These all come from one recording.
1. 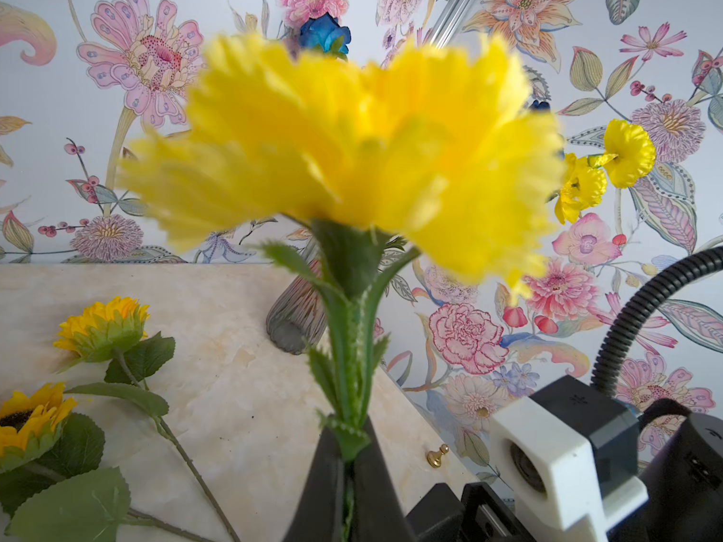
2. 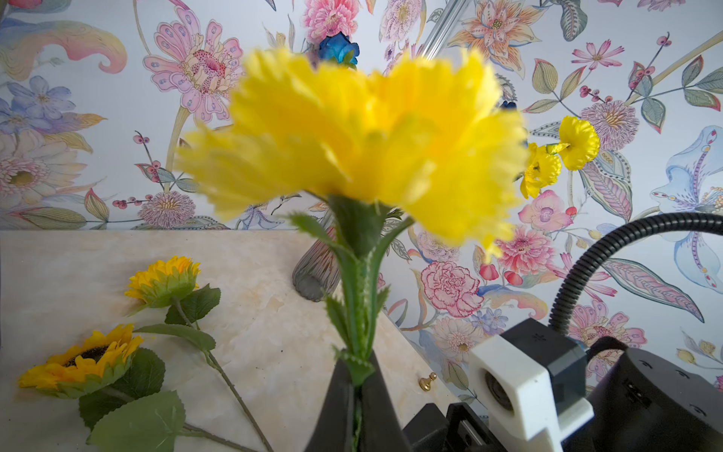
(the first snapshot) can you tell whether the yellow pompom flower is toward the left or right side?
Left.
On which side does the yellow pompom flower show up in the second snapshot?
Left.
